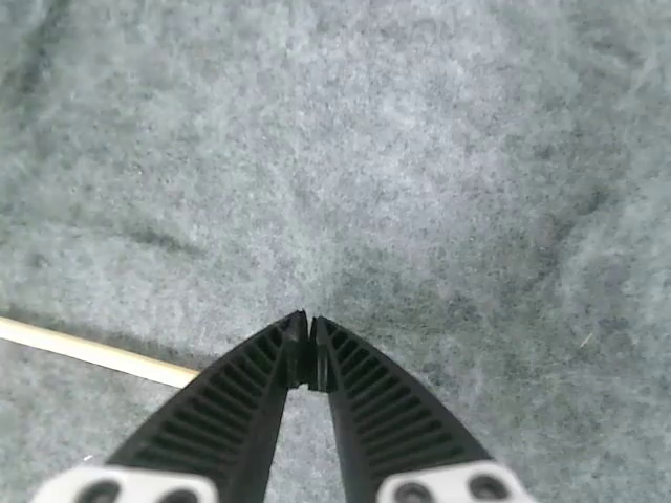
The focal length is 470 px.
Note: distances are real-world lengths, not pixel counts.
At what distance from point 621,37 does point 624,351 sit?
0.094 meters

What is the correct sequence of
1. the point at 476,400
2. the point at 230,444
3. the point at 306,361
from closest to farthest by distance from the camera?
1. the point at 230,444
2. the point at 306,361
3. the point at 476,400

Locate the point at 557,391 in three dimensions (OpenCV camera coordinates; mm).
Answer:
(63, 41, 141)

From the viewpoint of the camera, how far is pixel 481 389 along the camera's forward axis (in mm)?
141

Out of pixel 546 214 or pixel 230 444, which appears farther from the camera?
pixel 546 214

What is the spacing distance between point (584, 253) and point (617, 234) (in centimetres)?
1.1

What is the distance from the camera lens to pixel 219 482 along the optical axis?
0.075 m

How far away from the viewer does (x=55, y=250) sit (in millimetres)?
140

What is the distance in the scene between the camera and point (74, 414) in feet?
0.461

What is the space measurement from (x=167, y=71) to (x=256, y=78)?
26mm

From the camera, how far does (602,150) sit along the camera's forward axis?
5.57 inches

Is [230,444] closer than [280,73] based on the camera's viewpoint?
Yes

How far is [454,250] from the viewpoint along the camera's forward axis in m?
0.142

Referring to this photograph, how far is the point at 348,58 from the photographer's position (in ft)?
0.465

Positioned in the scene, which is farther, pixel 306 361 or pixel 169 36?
pixel 169 36

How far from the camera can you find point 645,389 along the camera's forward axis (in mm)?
140

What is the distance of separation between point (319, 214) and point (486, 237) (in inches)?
2.00

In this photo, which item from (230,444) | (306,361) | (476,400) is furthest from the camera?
(476,400)

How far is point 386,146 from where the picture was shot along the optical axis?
0.142 m

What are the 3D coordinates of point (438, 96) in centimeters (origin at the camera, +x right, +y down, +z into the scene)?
(2.8, -4.7, 14.2)

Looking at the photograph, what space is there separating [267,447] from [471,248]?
0.081 m

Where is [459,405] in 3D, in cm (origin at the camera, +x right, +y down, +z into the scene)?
(3.4, 4.5, 14.1)

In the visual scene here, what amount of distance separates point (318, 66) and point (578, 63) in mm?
78
